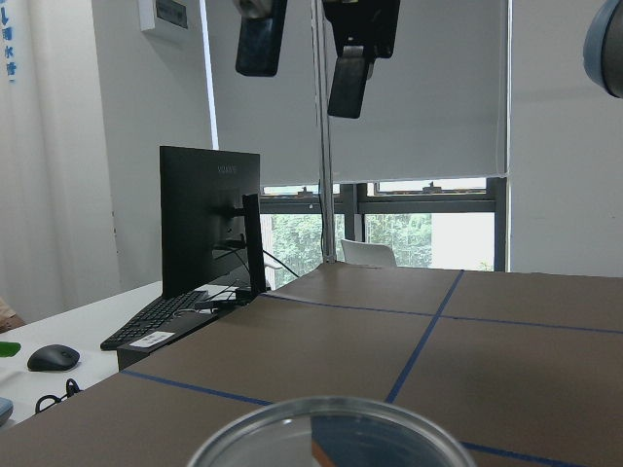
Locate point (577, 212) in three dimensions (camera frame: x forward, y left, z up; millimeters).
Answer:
(2064, -1218, 105)

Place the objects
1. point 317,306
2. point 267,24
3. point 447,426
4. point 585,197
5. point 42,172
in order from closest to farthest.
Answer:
point 267,24 < point 447,426 < point 317,306 < point 585,197 < point 42,172

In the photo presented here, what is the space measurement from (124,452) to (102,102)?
6.375ft

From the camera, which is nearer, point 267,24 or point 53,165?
point 267,24

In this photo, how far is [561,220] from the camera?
209.6cm

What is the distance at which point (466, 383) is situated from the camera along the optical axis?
1.947 feet

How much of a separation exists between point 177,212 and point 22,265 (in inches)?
69.71

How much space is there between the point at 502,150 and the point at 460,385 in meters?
1.88

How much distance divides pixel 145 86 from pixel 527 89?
185.4 centimetres

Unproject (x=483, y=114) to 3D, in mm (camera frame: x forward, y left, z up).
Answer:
(2215, -842, 594)

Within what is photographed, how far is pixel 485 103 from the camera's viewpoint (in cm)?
220.3

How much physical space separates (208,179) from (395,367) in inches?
24.86

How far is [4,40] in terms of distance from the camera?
203.9 cm

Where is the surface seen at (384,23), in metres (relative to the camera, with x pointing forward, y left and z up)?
(0.291, -0.047, 0.137)

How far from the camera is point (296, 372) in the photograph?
2.134ft

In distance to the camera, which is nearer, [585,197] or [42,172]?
[585,197]

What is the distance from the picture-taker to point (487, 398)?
0.56 metres

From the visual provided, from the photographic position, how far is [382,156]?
2.44 m

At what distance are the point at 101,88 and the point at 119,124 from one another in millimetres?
176

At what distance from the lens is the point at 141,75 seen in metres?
2.28

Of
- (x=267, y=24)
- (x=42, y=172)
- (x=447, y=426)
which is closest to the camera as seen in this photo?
(x=267, y=24)

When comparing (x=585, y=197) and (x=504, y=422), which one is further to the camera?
(x=585, y=197)

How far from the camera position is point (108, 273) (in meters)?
2.19
